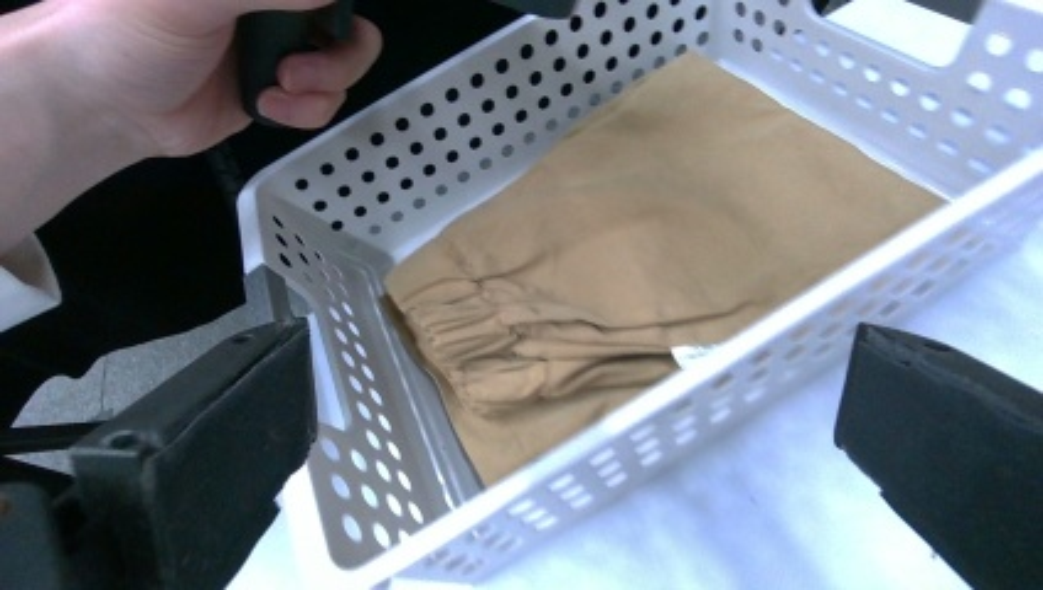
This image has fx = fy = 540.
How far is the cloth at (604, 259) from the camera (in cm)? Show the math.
True size ≈ 21.6 cm
Endpoints: (433, 367), (816, 126)
Apparent size = √((816 - 433)² + (367 - 126)²) = 453 px
Distance = focal length × true size / apparent size = 540 × 21.6 / 453 = 25.7 cm
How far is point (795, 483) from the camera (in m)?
0.196
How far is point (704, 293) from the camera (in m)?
0.221
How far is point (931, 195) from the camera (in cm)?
20.8
